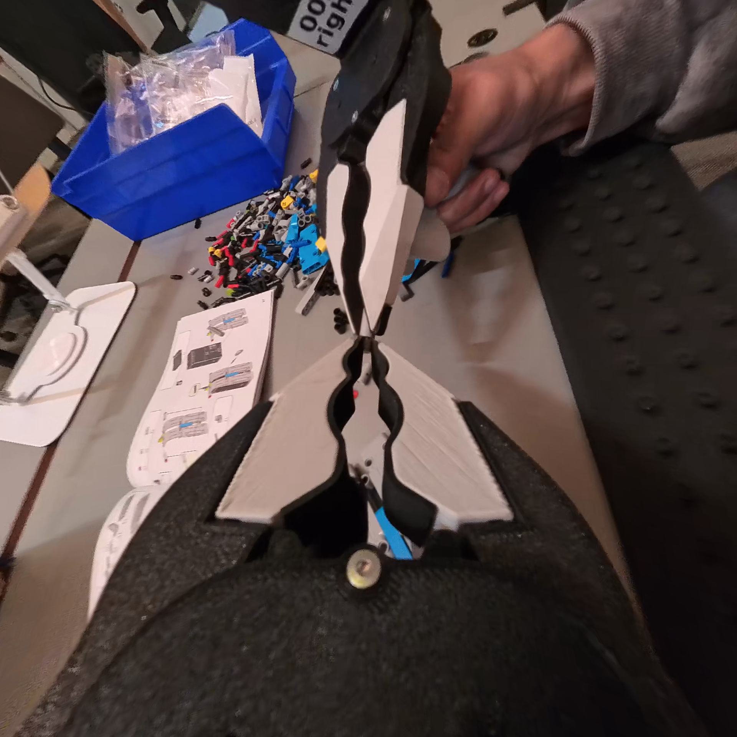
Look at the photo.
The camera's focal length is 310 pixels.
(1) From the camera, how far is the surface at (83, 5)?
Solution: 1.110m
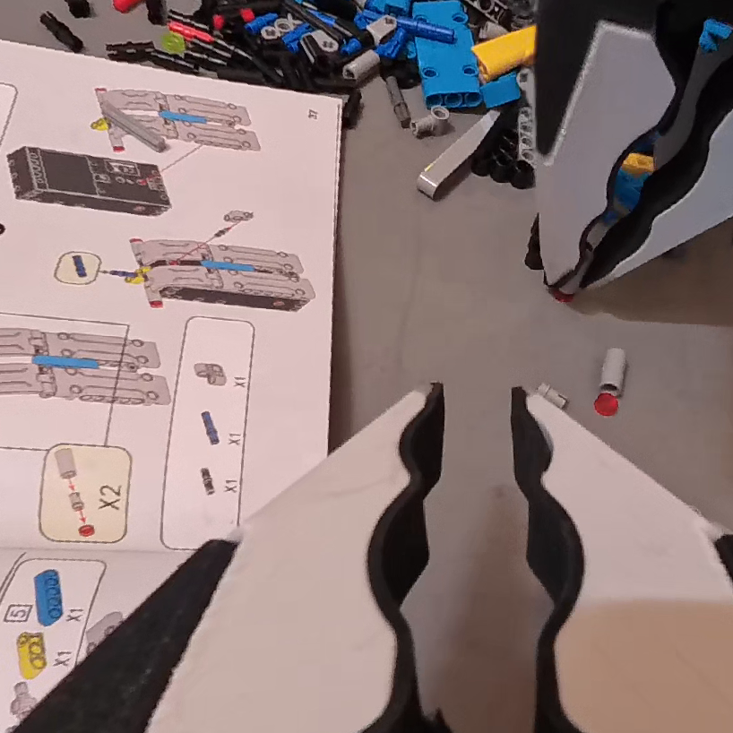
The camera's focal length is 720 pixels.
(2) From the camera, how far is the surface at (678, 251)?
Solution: 0.283m
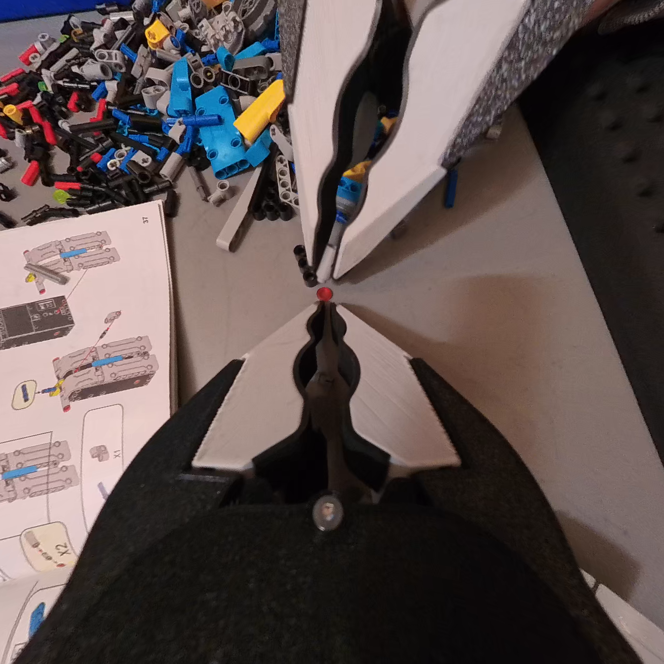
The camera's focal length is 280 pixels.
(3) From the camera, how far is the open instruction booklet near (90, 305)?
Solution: 0.153m
